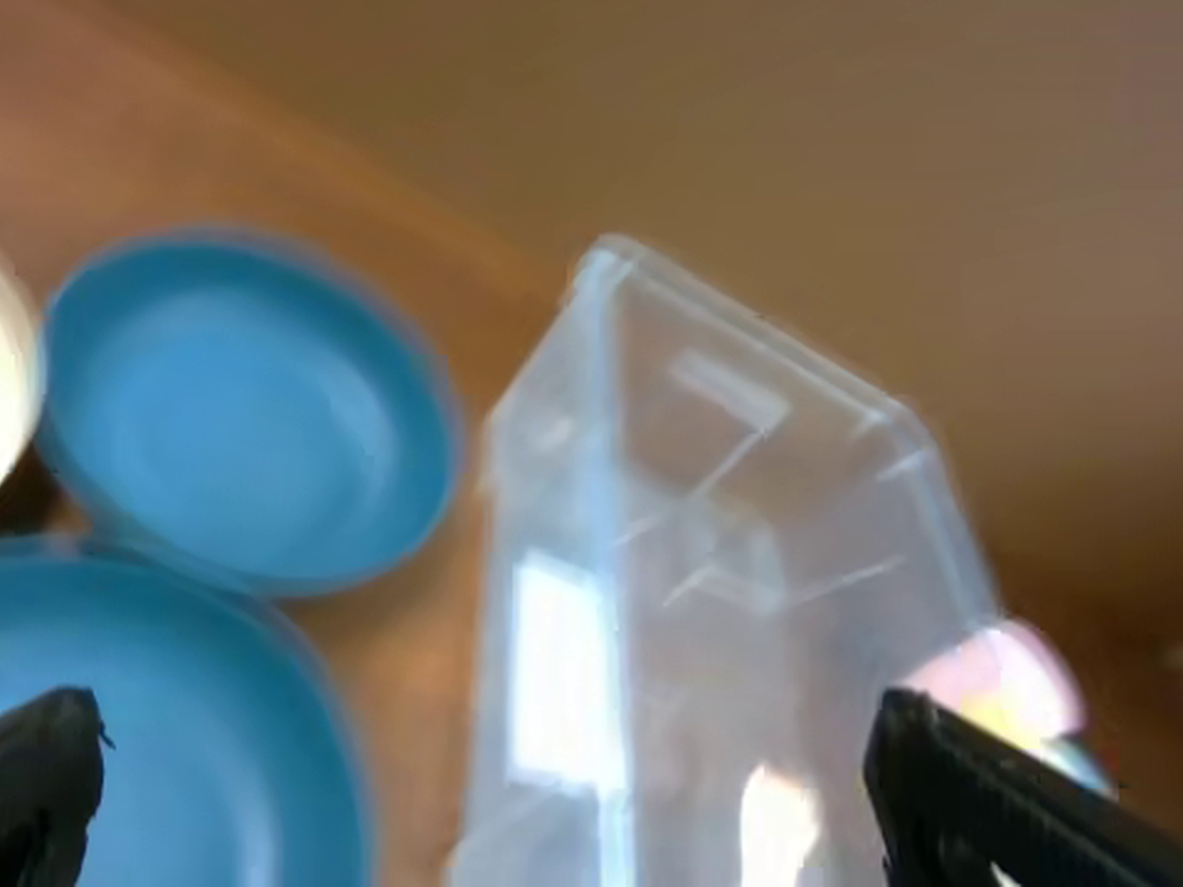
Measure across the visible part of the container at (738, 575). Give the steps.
Actual span ≈ 29.0 cm
Edges: (492, 559), (993, 601)
Apparent span = sqrt((993 - 492)^2 + (601 - 559)^2) = 503 px
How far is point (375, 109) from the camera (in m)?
0.560
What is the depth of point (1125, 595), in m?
0.877
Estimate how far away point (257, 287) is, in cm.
44.0
